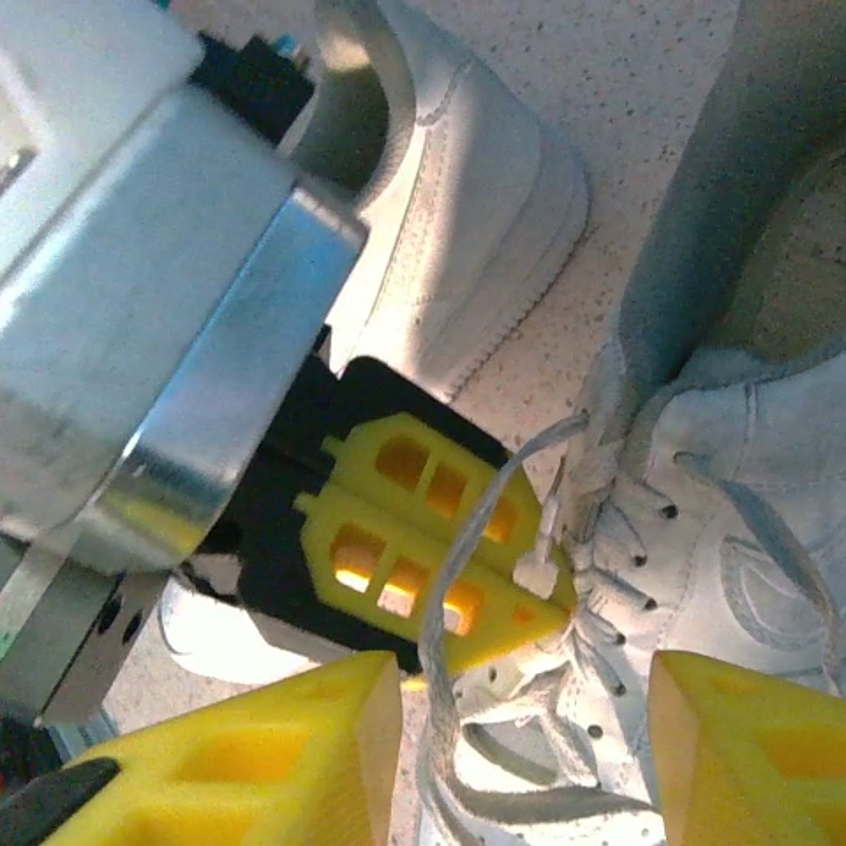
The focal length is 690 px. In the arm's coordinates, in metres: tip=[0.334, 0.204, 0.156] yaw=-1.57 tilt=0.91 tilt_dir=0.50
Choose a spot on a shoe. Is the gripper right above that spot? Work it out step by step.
Shoe: pixel (466, 189)
Where the gripper would land: (773, 663)
Gap right in the picture ≈ -0.067 m
Gap up in the picture ≈ 0.153 m
Picture right, in the arm's axes = (cos(yaw), sin(yaw)) = (cos(-1.57), sin(-1.57)) = (0.001, -1.000)
Picture up, in the arm's axes = (-sin(yaw), cos(yaw)) = (1.000, 0.001)
Move = gap right × picture right + gap up × picture up = -0.067 × (0.001, -1.000) + 0.153 × (1.000, 0.001) = (0.153, 0.067) m
New position = tip + move = (0.334, 0.204) + (0.153, 0.067) = (0.487, 0.271) m
Length of the move = √(0.153² + 0.067²) = 0.167 m
Lined up (within 0.02 m)? 0.167 ≥ 0.02, so no
